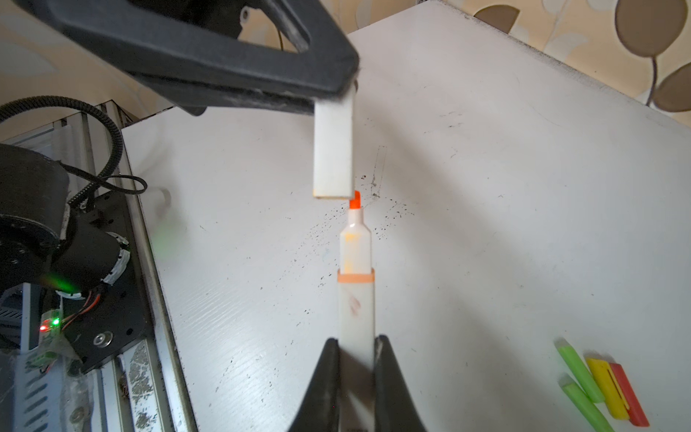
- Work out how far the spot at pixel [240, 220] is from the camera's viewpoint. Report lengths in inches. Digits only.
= 12.6
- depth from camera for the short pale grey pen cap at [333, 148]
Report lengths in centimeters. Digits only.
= 8.0
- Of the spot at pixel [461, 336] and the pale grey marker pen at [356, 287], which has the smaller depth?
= pale grey marker pen at [356, 287]
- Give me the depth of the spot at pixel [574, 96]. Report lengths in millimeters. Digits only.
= 389
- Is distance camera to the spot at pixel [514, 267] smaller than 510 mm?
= yes
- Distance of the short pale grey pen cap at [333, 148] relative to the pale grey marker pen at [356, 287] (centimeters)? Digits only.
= 4.3
